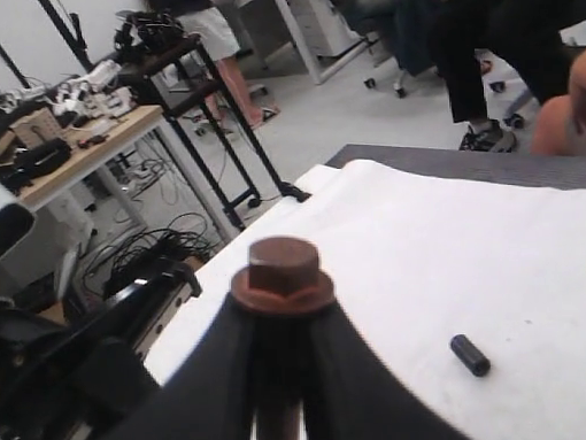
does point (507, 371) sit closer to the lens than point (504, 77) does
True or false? true
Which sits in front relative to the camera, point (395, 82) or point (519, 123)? point (519, 123)
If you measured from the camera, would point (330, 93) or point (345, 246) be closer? point (345, 246)
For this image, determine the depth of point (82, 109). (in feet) 6.6 feet
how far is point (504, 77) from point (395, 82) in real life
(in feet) 2.1 feet
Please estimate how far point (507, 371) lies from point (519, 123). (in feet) 6.2 feet
